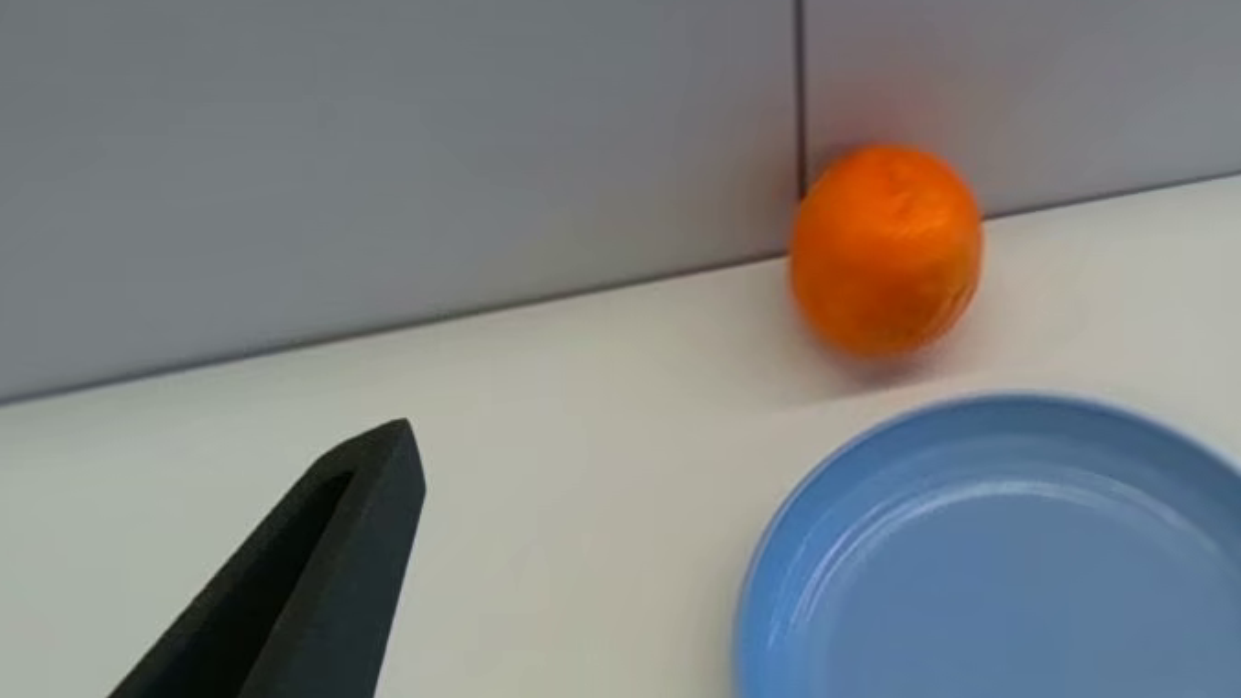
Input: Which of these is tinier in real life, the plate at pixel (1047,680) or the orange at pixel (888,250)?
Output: the orange
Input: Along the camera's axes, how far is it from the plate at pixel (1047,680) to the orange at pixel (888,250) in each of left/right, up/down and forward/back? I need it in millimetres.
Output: left: 52 mm / up: 150 mm / forward: 21 mm
